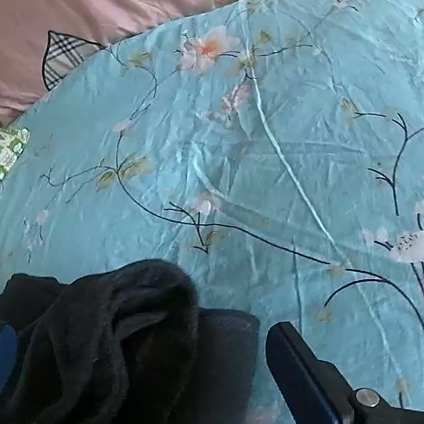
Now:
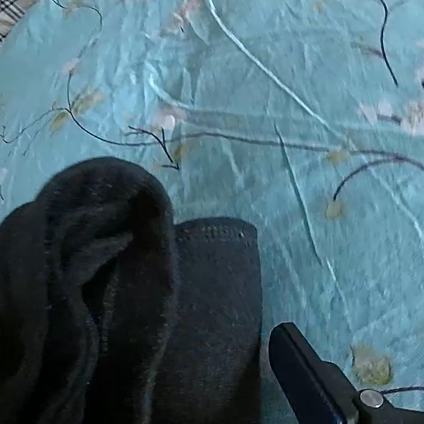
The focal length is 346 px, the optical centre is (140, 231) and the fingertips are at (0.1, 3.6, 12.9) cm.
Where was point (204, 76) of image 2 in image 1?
[241, 171]
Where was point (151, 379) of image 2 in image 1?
[164, 418]
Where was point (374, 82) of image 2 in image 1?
[379, 210]
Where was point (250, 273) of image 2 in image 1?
[248, 356]
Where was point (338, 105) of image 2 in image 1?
[345, 226]
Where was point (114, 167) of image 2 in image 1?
[161, 267]
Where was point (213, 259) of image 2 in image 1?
[222, 340]
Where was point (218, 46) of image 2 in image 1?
[258, 144]
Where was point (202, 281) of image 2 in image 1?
[212, 354]
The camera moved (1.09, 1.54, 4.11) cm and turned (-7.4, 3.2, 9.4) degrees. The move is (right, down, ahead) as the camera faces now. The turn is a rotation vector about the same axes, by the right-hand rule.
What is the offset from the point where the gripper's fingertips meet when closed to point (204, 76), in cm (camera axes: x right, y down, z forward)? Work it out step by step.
In image 1: (241, 171)
Lens distortion: too large to triangulate
Depth ≈ 22.6 cm
Right of the camera ≈ 4.5 cm
Down from the camera ≈ -11.0 cm
From the fingertips = (right, down, depth) − fingertips = (4.5, -11.0, 22.6) − (0.1, 3.6, 12.9) = (4.4, -14.6, 9.7) cm
Is that point where the fingertips would close? no
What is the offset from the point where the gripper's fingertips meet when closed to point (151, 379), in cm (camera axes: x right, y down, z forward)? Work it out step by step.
In image 1: (164, 418)
Lens distortion: too large to triangulate
Depth ≈ 10.2 cm
Right of the camera ≈ 0.3 cm
Down from the camera ≈ 4.7 cm
From the fingertips = (right, down, depth) − fingertips = (0.3, 4.7, 10.2) − (0.1, 3.6, 12.9) = (0.2, 1.1, -2.7) cm
Is that point where the fingertips would close? maybe
